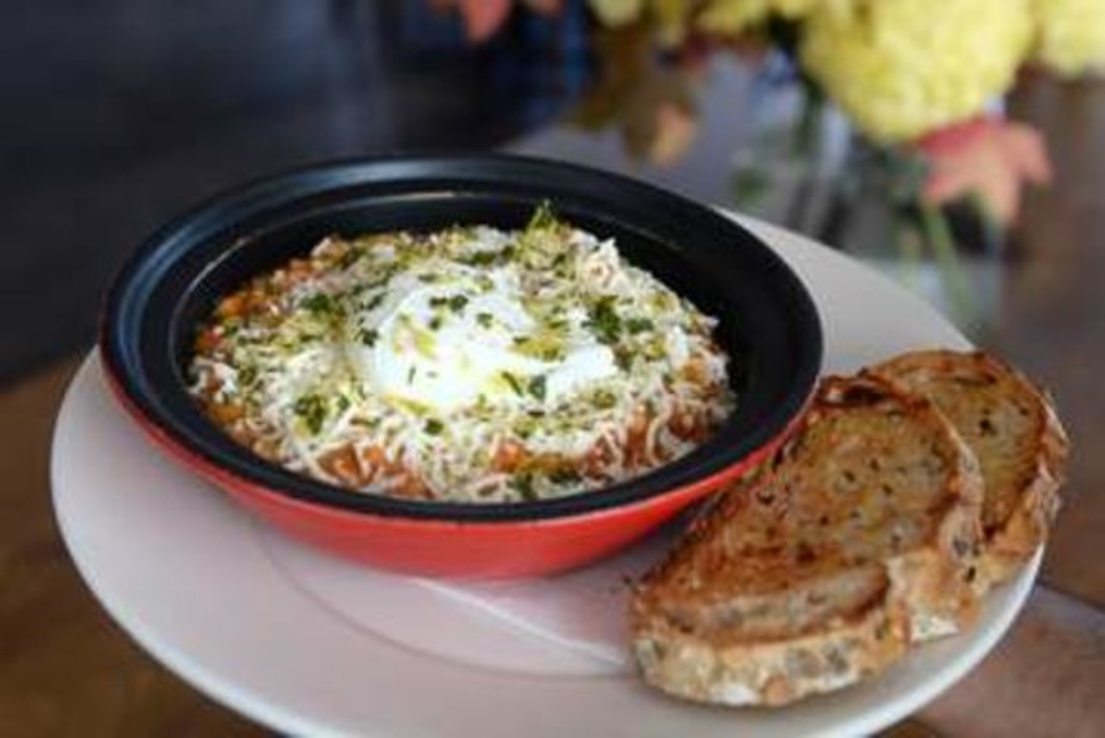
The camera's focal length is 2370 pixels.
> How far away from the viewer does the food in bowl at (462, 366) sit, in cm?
Maybe 62.9 cm.
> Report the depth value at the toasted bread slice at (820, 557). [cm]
61.1 cm from the camera.
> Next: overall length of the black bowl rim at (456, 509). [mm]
181 mm.
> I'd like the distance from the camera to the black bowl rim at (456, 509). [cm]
The black bowl rim at (456, 509) sits about 57.9 cm away.
